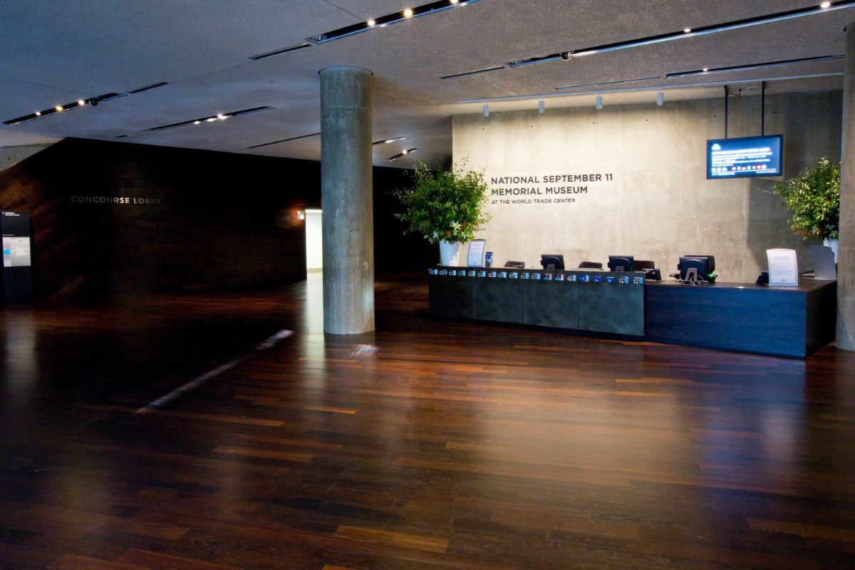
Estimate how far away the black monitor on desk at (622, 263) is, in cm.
789.1
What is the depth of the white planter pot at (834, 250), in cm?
835.2
